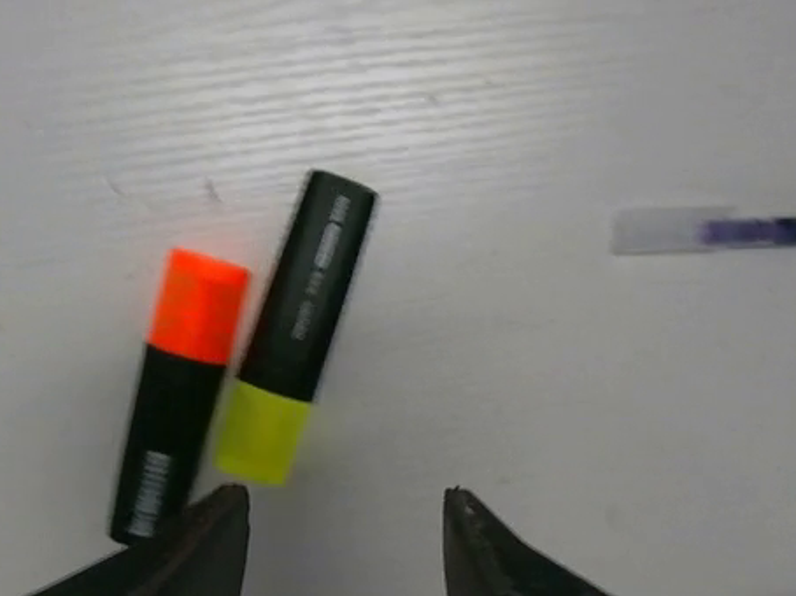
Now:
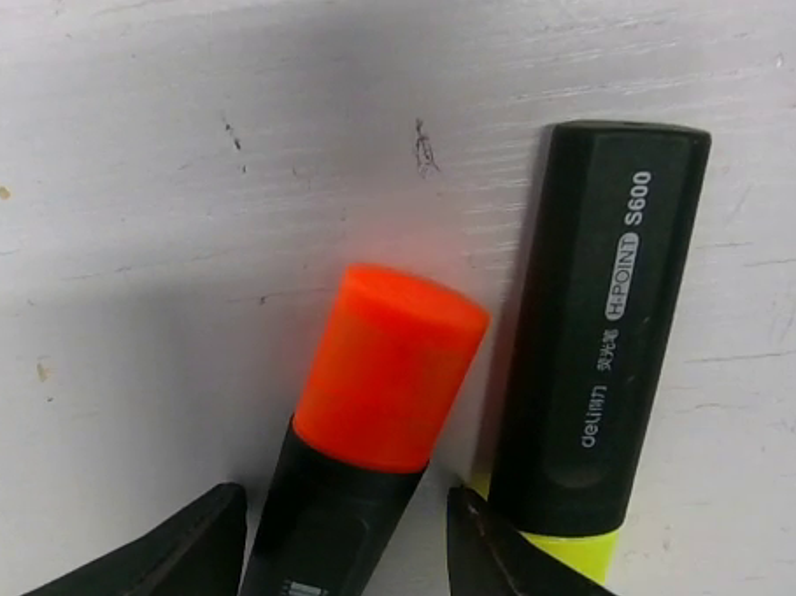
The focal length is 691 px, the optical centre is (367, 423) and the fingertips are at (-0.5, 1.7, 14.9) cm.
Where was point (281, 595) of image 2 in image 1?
[142, 463]
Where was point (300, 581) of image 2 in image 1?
[154, 449]
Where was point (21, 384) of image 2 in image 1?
out of view
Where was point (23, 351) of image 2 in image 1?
out of view
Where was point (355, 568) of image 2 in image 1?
[187, 437]
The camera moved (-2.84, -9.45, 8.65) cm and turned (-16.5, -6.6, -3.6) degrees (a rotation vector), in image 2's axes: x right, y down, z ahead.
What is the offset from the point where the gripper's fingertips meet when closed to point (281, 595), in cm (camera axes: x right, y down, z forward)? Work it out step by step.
In image 1: (142, 463)
Lens distortion: small
With the camera's turn undone = (142, 463) rotated by (16.5, 6.6, 3.6) degrees = (227, 251)
Parallax in y = 251 - 595 = -344 px
Pixels from centre = 251 - 423 = -172 px
Depth = (focal length * move down - pixels from centre * move ahead) / parallax = (691 * (-9.45) - (-172) * 8.65) / (-344) = (-6529.95 - (-1487.8)) / (-344) = -5042.15 / (-344) = 14.7 cm
Right of the camera = (x - centre x) * depth / focal length = (281 - 367) * 14.7 / 691 = -1.8 cm
Down from the camera = (y - centre y) * depth / focal length = (595 - 423) * 14.7 / 691 = 3.7 cm
Offset = (right, down, depth) - fingertips = (-1.8, 3.7, 14.7) - (-0.5, 1.7, 14.9) = (-1.3, 2.0, -0.2) cm
Between the fingers? maybe
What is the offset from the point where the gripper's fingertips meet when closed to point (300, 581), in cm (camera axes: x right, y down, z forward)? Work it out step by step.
In image 1: (154, 449)
Lens distortion: small
With the camera's turn undone = (154, 449) rotated by (16.5, 6.6, 3.6) degrees = (239, 237)
Parallax in y = 237 - 581 = -344 px
Pixels from centre = 237 - 423 = -186 px
Depth = (focal length * move down - pixels from centre * move ahead) / parallax = (691 * (-9.45) - (-186) * 8.65) / (-344) = (-6529.95 - (-1608.9)) / (-344) = -4921.05 / (-344) = 14.3 cm
Right of the camera = (x - centre x) * depth / focal length = (300 - 367) * 14.3 / 691 = -1.4 cm
Down from the camera = (y - centre y) * depth / focal length = (581 - 423) * 14.3 / 691 = 3.3 cm
Offset = (right, down, depth) - fingertips = (-1.4, 3.3, 14.3) - (-0.5, 1.7, 14.9) = (-0.9, 1.6, -0.6) cm
Between the fingers? yes
